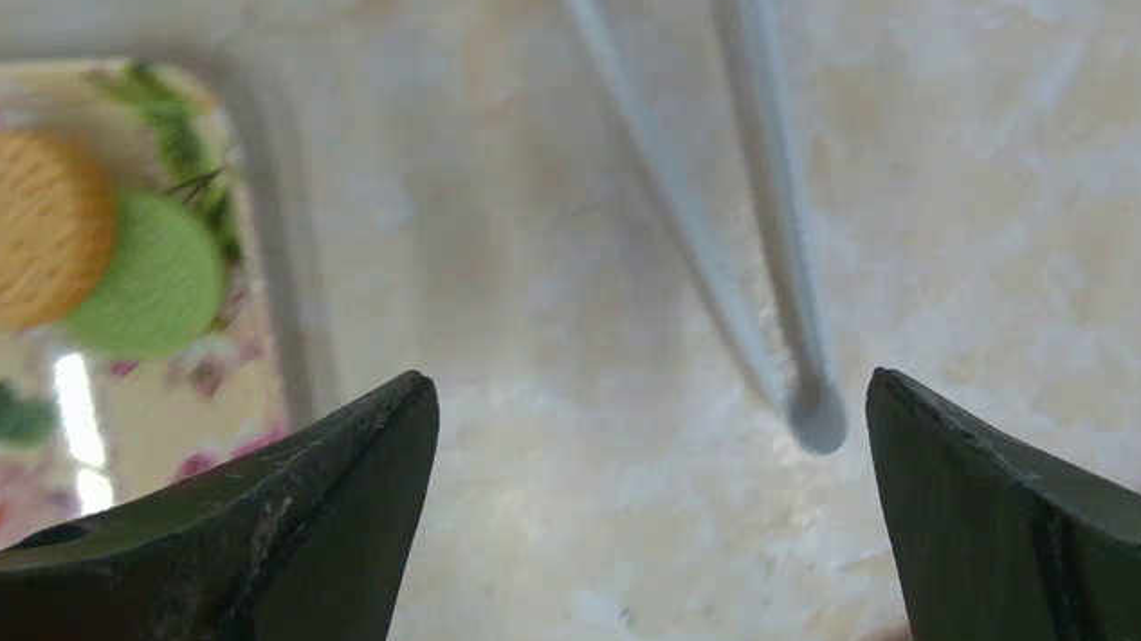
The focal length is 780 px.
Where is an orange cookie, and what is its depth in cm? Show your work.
Pixel: (22, 193)
Opposite edges: (20, 132), (20, 326)
Span in pixels = 326 - 132 = 194 px
Physical span ≈ 4.7 cm
Distance = focal length * physical span / span in pixels = 780 * 4.7 / 194 = 18.9 cm
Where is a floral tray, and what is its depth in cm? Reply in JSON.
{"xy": [53, 431], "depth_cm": 21.0}
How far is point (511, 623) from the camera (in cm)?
24.1
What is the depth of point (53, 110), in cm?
19.8
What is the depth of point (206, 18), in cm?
20.3
